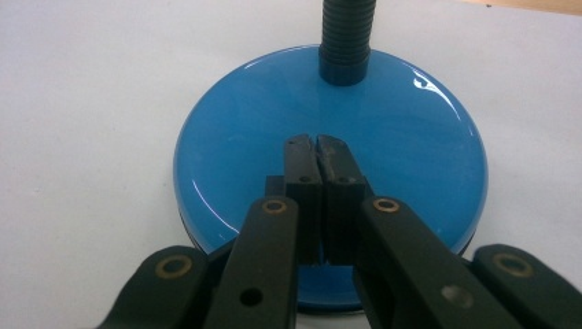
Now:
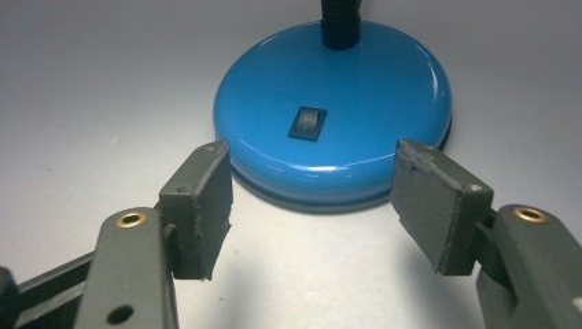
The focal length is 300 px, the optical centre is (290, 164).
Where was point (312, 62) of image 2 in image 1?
[307, 100]
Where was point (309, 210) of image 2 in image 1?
[304, 310]
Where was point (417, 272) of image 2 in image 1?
out of view
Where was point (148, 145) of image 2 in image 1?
[84, 199]
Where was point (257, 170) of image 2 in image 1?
hidden
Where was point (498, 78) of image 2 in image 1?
[521, 127]
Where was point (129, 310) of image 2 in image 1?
on the gripper
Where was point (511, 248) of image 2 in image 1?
on the gripper
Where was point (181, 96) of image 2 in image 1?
[134, 129]
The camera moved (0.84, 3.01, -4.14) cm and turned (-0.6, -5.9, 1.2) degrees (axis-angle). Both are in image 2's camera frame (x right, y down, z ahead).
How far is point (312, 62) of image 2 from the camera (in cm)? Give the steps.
Same point in image 1: (307, 100)
Lens distortion: small
Without the rotation = (307, 100) rotated by (0.6, 5.9, -1.2) degrees = (337, 95)
Disparity in y = 95 - 62 = 33 px
Pixels from centre = 95 - 164 = -69 px
Depth = (focal length * move down - pixels from centre * move ahead) / disparity = (300 * 3.01 - (-69) * (-4.14)) / 33 = (903 - 285.66) / 33 = 617.34 / 33 = 18.7 cm
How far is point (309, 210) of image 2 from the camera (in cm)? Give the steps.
Same point in image 1: (304, 310)
Lens distortion: small
Without the rotation = (304, 310) rotated by (0.6, 5.9, -1.2) degrees = (338, 307)
Disparity in y = 307 - 210 = 97 px
Pixels from centre = 307 - 164 = 143 px
Depth = (focal length * move down - pixels from centre * move ahead) / disparity = (300 * 3.01 - 143 * (-4.14)) / 97 = (903 - (-592.02)) / 97 = 1495.02 / 97 = 15.4 cm
